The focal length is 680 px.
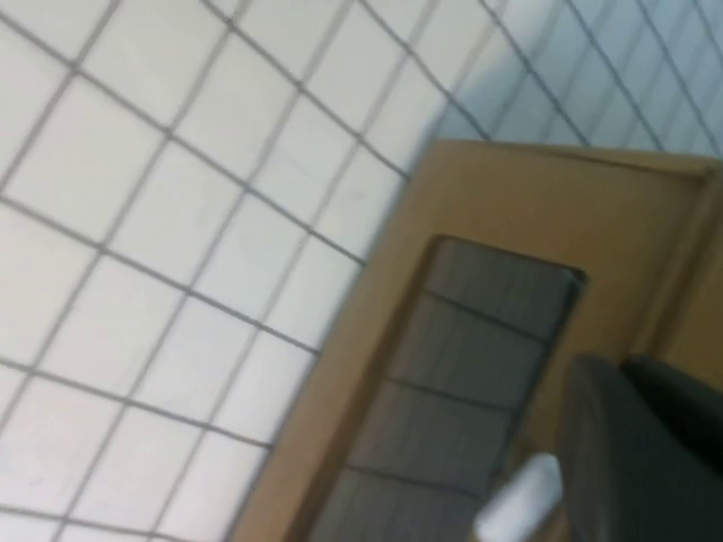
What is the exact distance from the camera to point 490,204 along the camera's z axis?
0.30 m

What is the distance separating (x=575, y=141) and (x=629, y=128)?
0.07m

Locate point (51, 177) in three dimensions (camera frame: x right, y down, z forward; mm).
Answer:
(-104, -35, 237)

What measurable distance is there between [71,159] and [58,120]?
0.01m

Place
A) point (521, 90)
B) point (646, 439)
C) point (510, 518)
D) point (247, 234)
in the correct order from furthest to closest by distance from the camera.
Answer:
1. point (521, 90)
2. point (247, 234)
3. point (510, 518)
4. point (646, 439)

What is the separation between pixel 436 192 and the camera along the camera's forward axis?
0.33 metres

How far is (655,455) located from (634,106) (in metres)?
0.48

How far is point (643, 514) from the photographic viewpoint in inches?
2.07

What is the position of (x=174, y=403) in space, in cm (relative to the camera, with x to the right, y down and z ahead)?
(-7.5, 5.3, 29.0)

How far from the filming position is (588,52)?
43.9 cm

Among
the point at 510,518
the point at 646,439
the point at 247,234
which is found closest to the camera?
the point at 646,439

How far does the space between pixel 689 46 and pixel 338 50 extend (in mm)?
355

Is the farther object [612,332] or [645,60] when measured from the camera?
[645,60]

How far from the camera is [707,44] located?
1.806ft

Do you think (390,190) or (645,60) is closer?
(390,190)

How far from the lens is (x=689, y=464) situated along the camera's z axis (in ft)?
0.23

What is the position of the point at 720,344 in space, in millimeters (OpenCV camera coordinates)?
(118, 21, 222)

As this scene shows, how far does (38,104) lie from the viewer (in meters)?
0.23

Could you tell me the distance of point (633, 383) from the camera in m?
0.10

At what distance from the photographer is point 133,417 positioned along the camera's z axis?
279 mm

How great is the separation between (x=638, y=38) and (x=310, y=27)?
0.947 ft

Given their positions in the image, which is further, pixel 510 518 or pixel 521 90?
pixel 521 90
